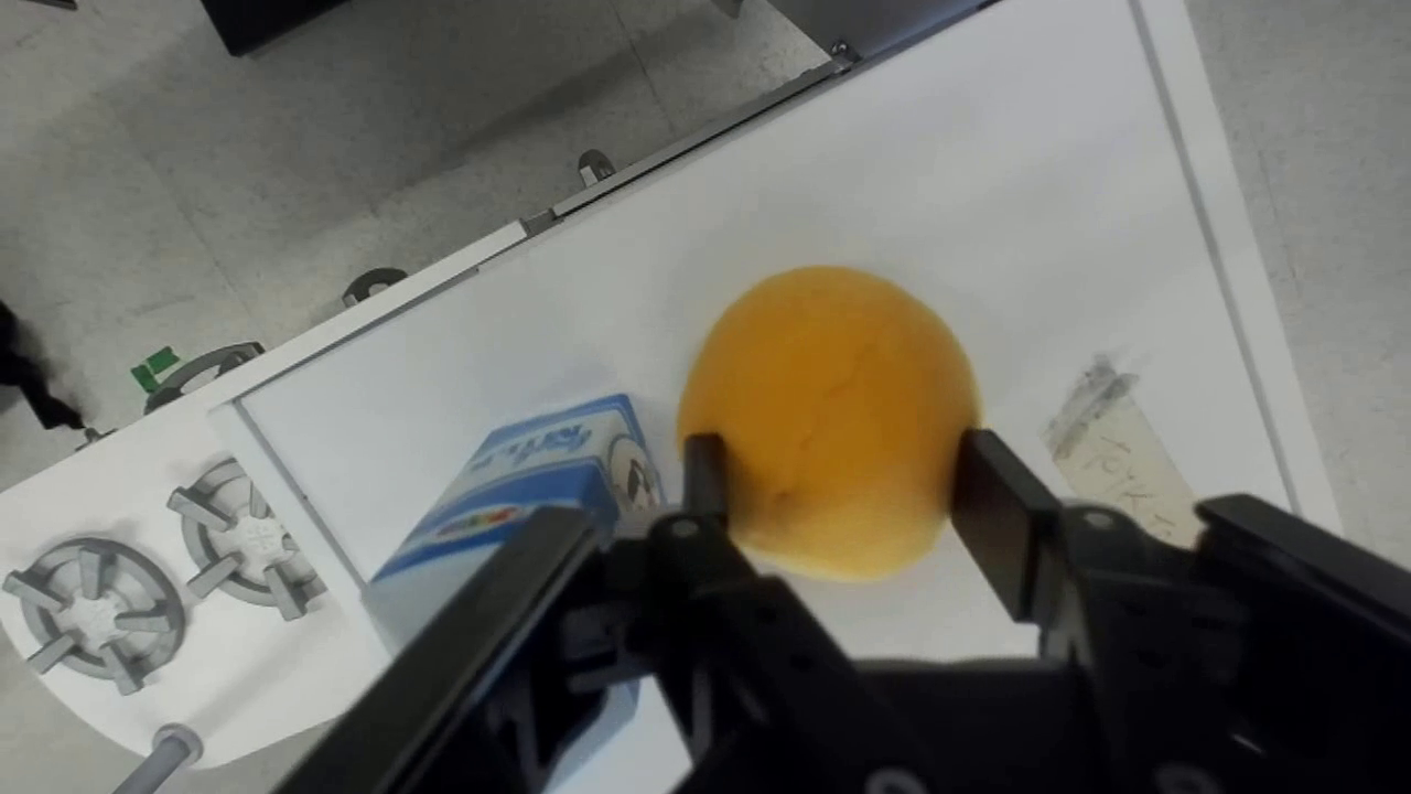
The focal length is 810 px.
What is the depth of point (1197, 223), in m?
0.214
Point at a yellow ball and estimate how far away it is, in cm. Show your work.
Pixel: (830, 384)
Edges: (689, 375), (955, 462)
Apparent span = sqrt((955 - 689)^2 + (462 - 375)^2) = 280 px
Physical span: about 5.9 cm
Depth = focal length * physical span / apparent span = 810 * 5.9 / 280 = 17.1 cm
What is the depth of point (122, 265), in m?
1.074
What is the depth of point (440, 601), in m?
0.123
